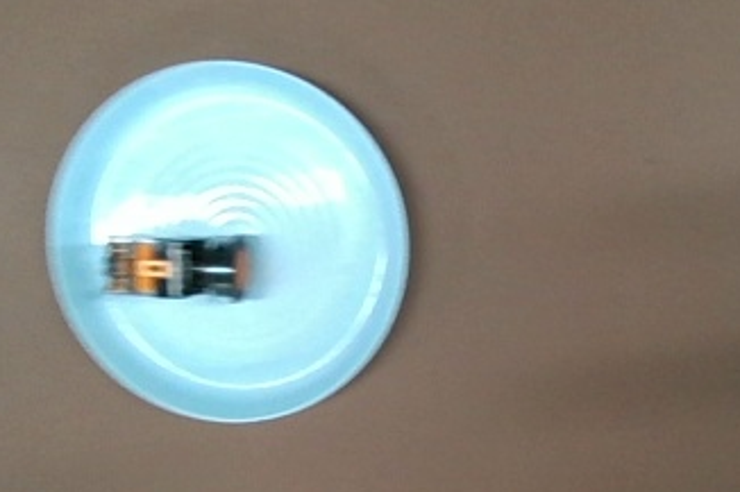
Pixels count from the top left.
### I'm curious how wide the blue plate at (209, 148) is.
I'd put it at 18.6cm.

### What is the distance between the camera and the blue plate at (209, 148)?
Estimated at 45.5cm.

